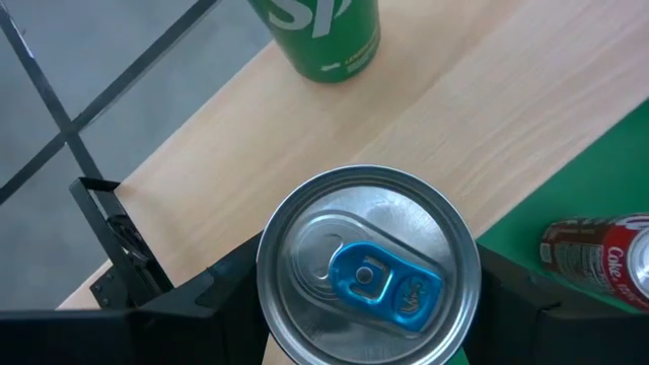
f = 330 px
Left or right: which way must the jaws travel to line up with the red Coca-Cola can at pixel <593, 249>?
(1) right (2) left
1
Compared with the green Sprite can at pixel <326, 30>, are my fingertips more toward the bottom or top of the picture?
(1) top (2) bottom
2
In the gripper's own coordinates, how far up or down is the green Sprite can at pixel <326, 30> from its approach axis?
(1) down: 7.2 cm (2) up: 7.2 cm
2
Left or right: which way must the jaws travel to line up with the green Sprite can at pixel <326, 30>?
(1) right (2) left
2
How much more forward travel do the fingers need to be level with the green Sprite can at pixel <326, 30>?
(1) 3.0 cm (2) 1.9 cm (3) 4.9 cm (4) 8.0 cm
4
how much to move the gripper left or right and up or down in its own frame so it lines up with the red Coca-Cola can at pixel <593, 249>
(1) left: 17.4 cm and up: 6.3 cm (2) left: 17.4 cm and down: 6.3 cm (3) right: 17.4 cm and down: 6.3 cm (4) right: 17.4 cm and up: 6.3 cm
3
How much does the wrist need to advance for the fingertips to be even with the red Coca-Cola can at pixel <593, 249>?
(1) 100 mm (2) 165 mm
1
